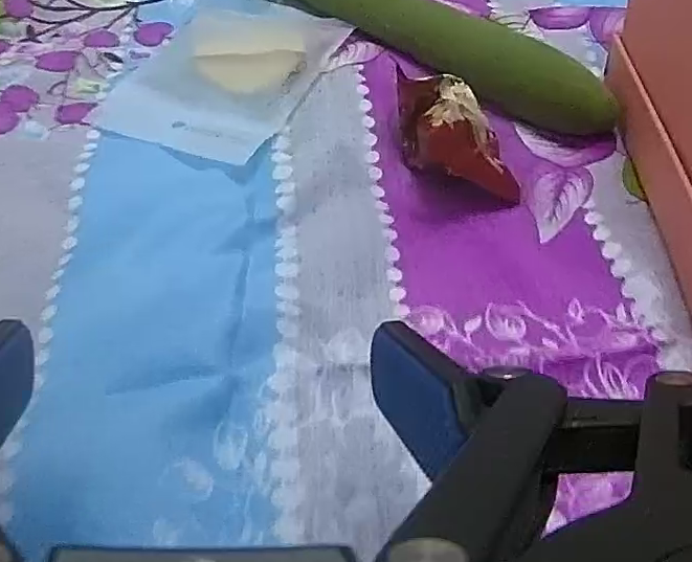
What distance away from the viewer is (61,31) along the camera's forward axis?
36.2 centimetres

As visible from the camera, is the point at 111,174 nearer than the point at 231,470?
No

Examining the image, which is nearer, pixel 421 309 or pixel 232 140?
pixel 421 309

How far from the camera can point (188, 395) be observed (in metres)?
0.22

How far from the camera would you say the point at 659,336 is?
0.760 ft

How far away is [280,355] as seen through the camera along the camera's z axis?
22.7 cm

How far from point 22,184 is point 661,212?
241 mm

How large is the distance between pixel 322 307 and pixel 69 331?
0.08 m

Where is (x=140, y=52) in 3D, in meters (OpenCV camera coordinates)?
(-0.097, -0.109, 0.351)

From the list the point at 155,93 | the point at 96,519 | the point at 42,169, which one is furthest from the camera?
the point at 155,93

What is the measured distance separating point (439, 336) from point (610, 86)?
158 millimetres

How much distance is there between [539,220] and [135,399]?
16.0cm

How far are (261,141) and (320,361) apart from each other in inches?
4.39

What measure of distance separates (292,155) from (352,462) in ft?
0.45

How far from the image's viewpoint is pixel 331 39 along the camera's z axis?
34.8 cm

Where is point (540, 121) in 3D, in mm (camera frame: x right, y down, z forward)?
(82, -63, 313)

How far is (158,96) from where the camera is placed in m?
0.32

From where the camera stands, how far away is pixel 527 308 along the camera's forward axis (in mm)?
254

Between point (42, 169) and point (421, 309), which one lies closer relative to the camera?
point (421, 309)

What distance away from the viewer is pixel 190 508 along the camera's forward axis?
192 mm

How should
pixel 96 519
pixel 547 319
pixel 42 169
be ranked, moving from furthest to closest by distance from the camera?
1. pixel 42 169
2. pixel 547 319
3. pixel 96 519

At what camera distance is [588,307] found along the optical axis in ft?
0.82

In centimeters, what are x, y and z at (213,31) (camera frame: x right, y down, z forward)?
(-6.1, -11.6, 34.6)
